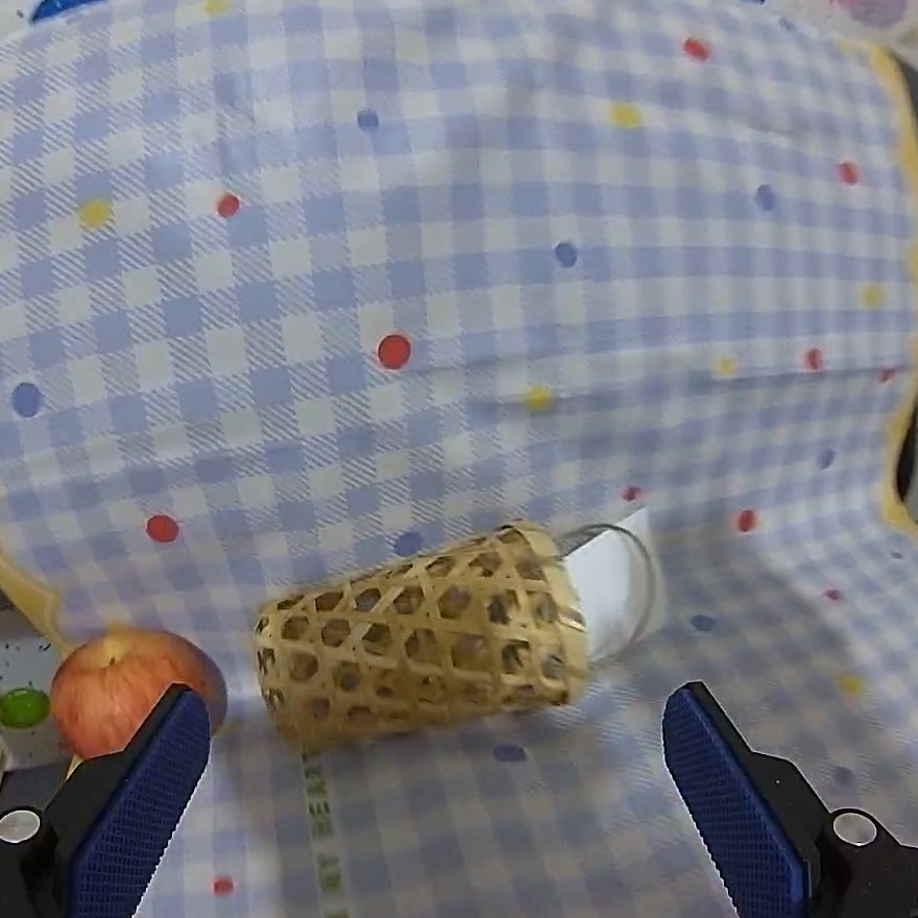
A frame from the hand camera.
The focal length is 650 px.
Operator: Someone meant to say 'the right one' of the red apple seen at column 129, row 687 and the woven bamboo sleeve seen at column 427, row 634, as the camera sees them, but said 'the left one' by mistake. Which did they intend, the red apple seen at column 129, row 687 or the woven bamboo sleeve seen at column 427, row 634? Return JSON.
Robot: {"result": "the woven bamboo sleeve"}
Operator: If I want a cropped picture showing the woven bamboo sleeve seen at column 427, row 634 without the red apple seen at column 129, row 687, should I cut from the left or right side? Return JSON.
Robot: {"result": "left"}
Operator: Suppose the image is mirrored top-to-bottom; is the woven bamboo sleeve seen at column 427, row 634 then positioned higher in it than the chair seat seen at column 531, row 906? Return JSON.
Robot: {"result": "no"}
